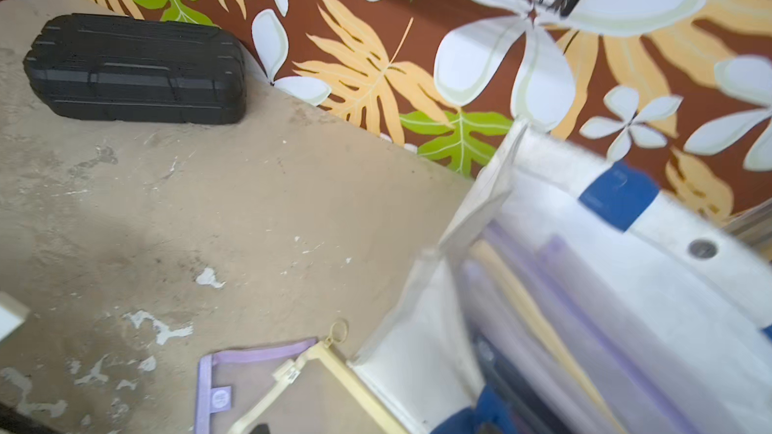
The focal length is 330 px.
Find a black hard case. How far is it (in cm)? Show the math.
Position in the image: (107, 66)
Edges: (133, 120), (136, 19)
Size in the image = √((136 - 133)² + (120 - 19)²) = 101 px
True size ≈ 13.6 cm
Distance = focal length × true size / size in the image = 330 × 13.6 / 101 = 44.4 cm
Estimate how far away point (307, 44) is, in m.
0.50
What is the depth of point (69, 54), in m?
0.41
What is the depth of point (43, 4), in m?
0.55
